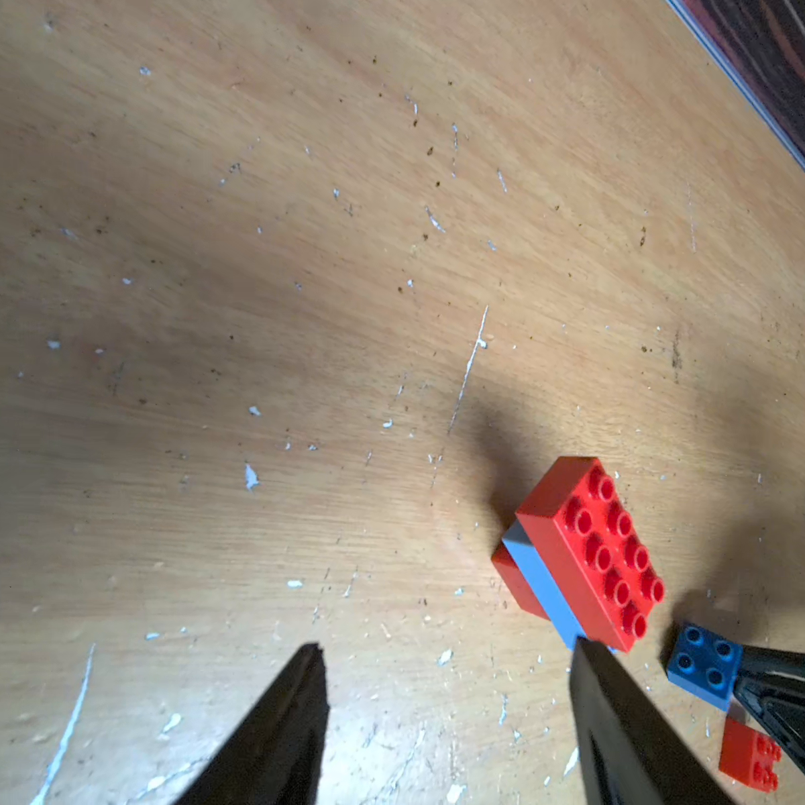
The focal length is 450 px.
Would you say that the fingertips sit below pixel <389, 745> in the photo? No.
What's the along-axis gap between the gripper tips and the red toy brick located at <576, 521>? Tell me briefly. Estimated 0.059 meters.
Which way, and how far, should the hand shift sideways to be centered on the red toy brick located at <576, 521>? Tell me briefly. 0.046 meters to the right.
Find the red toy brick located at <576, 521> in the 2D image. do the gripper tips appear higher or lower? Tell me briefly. In the 2D image, the gripper tips appear lower than the red toy brick located at <576, 521>.
